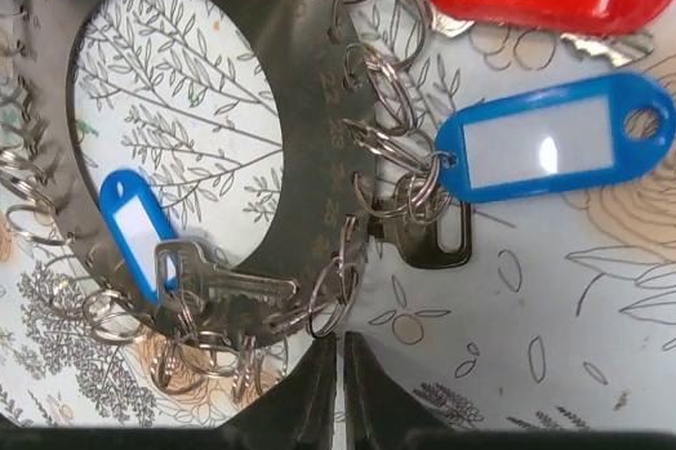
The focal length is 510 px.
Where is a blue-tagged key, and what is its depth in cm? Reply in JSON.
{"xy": [559, 138], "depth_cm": 10.8}
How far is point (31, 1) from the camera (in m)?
0.161
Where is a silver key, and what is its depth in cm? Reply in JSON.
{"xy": [622, 50], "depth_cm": 9.9}
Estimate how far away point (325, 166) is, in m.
0.135
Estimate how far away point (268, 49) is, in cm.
13.1
